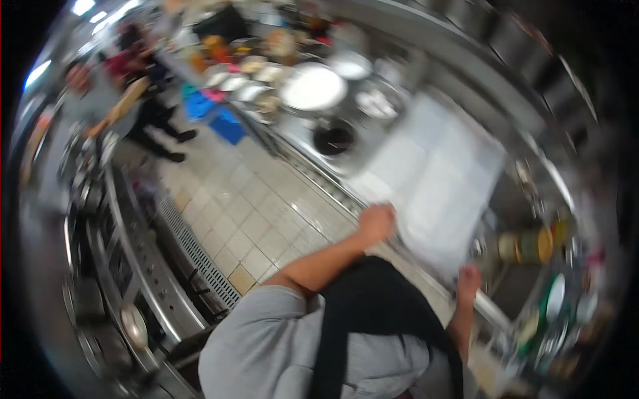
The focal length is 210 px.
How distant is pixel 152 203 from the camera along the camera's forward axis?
1.795m

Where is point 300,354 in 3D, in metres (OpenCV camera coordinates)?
(-0.019, 0.152, 0.159)

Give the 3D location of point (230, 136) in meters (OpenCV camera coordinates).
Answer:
(-0.743, -0.529, 1.538)

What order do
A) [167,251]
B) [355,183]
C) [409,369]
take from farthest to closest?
[167,251] → [355,183] → [409,369]

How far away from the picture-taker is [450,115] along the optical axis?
0.593 meters

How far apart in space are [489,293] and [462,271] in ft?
1.889

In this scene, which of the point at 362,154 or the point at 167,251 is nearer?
the point at 362,154

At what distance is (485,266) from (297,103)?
111.6 cm

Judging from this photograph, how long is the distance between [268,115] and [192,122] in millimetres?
866

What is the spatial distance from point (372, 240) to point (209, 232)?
1.522m

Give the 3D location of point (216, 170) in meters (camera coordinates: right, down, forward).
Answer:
(-0.874, -0.255, 1.582)

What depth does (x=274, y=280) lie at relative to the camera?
378 millimetres

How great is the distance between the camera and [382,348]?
177mm

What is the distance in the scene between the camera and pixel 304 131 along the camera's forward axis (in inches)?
26.17

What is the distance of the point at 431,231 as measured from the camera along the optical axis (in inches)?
22.46

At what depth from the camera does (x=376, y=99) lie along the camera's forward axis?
626 millimetres

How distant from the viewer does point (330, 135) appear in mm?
849

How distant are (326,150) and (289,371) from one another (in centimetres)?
81.1

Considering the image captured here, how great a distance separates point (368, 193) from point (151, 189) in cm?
246.2

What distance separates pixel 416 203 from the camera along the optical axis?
1.935 ft

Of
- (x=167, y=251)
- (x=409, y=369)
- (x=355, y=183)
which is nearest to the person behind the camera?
(x=409, y=369)
